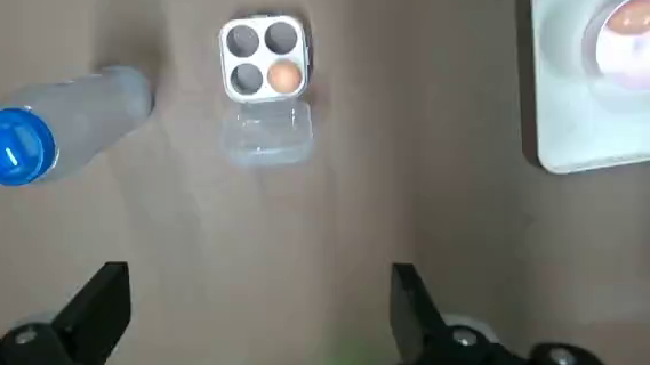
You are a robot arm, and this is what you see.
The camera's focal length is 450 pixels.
To land the fingertips on the bottle at (43,132), translate the gripper 0.19 meters left, 0.02 meters up and 0.21 meters forward.
